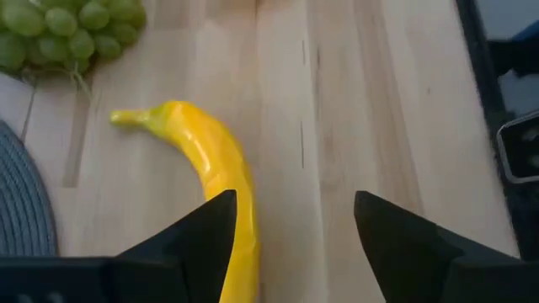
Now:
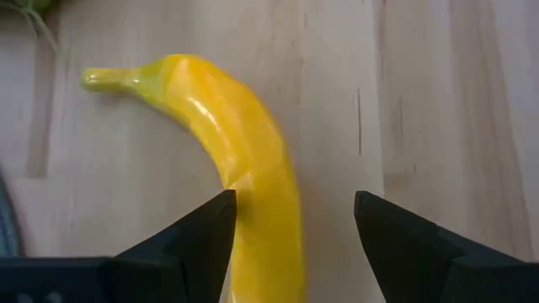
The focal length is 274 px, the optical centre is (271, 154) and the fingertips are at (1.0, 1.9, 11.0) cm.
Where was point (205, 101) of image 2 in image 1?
[193, 132]
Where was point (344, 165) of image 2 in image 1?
[292, 176]
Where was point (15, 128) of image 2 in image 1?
[57, 152]
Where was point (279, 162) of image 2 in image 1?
[240, 171]
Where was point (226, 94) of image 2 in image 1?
[208, 128]
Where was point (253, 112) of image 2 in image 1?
[225, 140]
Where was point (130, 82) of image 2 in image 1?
[142, 119]
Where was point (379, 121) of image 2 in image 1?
[316, 144]
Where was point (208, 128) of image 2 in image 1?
[194, 151]
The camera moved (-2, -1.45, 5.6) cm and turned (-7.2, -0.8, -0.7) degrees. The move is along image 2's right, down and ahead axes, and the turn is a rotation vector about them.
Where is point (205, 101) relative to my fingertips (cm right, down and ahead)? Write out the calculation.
In image 1: (193, 132)
Lens distortion: small
With the camera's turn undone = (193, 132) rotated by (7.2, 0.8, 0.7) degrees = (196, 96)
Disparity in x = 196 − 205 = -9 px, too small to triangulate
Depth by eye ≈ 11.8 cm
Right of the camera = (x − centre x) × depth ÷ focal length = (205 − 271) × 11.8 ÷ 274 = -2.8 cm
Down from the camera = (y − centre y) × depth ÷ focal length = (101 − 154) × 11.8 ÷ 274 = -2.3 cm
From the fingertips = (right, down, depth) − fingertips = (-2.8, -2.3, 11.8) − (1.0, 1.9, 11.0) = (-3.8, -4.2, 0.8) cm
Between the fingers? no
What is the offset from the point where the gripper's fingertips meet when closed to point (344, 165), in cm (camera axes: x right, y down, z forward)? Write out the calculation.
In image 1: (292, 176)
Lens distortion: small
With the camera's turn undone = (292, 176) rotated by (7.2, 0.8, 0.7) degrees = (296, 142)
Disparity in x = 296 − 344 = -48 px
Pixels from centre = 296 − 271 = 25 px
Depth = (focal length × move right − pixels from centre × move ahead) ÷ disparity = (274 × (-2) − 25 × 5.6) ÷ (-48) = (-548 − 140) ÷ (-48) = -688 ÷ (-48) = 14.3 cm
Right of the camera = (x − centre x) × depth ÷ focal length = (344 − 271) × 14.3 ÷ 274 = 3.8 cm
Down from the camera = (y − centre y) × depth ÷ focal length = (165 − 154) × 14.3 ÷ 274 = 0.6 cm
From the fingertips = (right, down, depth) − fingertips = (3.8, 0.6, 14.3) − (1.0, 1.9, 11.0) = (2.8, -1.3, 3.3) cm
Between the fingers? no
